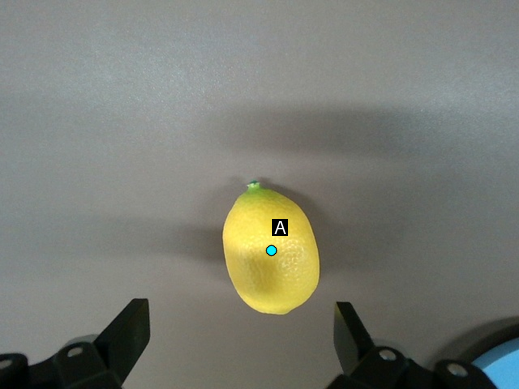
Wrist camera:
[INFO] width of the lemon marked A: 6.2 cm
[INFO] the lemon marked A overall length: 9.1 cm
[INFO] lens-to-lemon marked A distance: 19.2 cm
